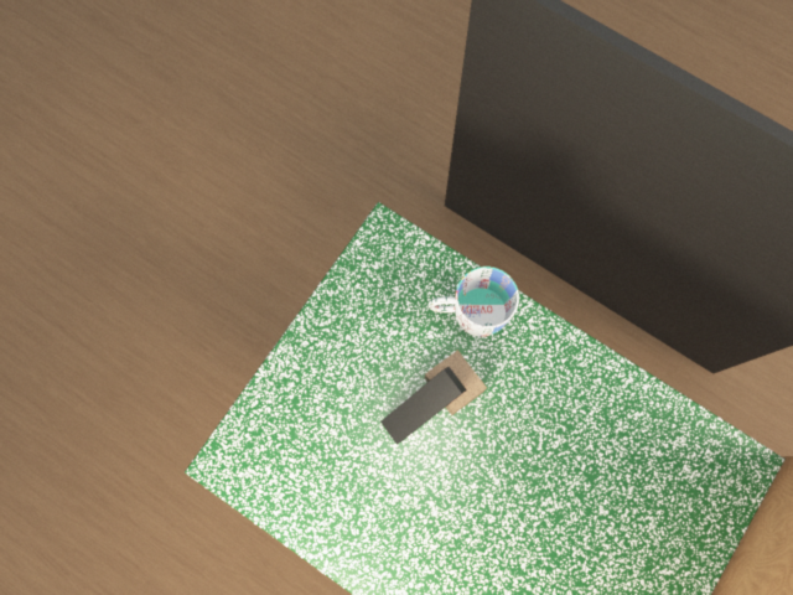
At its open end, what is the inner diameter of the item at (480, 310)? 9.0 cm
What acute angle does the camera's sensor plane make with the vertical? 76°
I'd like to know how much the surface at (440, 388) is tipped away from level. 33°
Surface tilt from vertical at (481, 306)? 90°
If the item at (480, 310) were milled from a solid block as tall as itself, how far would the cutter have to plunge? 9.9 cm
